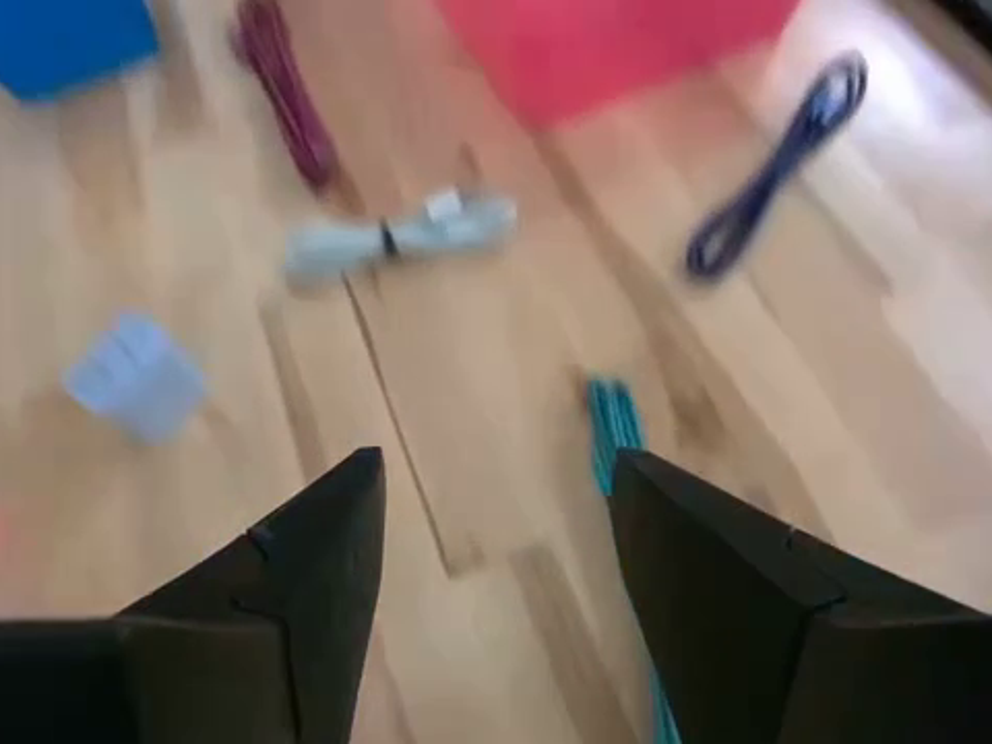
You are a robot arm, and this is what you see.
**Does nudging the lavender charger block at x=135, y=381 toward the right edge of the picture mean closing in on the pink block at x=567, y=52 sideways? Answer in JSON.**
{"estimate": "yes"}

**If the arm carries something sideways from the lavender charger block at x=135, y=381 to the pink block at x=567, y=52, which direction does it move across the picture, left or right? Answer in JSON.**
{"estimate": "right"}

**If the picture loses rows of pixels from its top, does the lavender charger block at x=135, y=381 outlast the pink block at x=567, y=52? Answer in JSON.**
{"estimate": "yes"}

